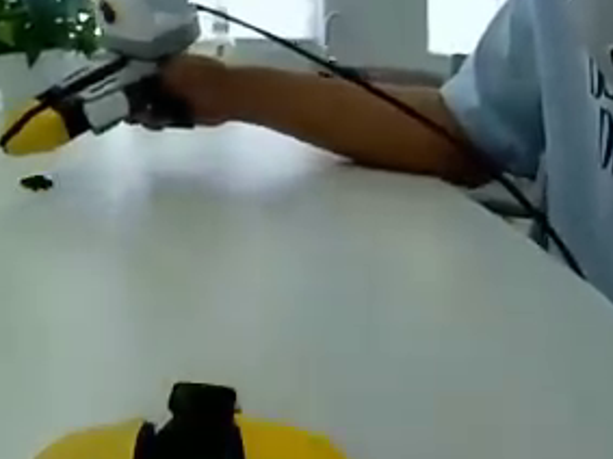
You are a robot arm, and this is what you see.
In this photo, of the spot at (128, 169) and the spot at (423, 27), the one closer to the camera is the spot at (128, 169).
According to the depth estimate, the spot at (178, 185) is 35.5 centimetres from the camera.
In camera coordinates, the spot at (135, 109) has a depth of 33.3 centimetres.
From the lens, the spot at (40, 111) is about 29.8 centimetres away.
